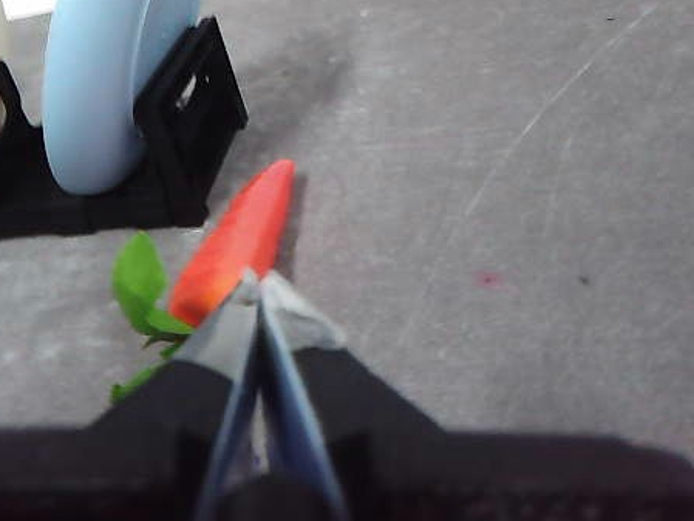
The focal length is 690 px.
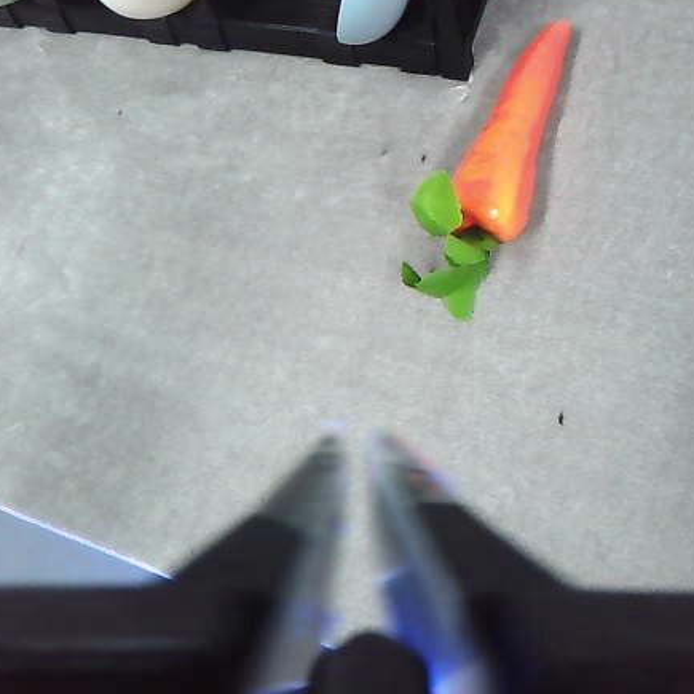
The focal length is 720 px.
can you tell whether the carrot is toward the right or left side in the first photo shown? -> left
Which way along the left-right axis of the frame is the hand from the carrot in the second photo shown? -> left
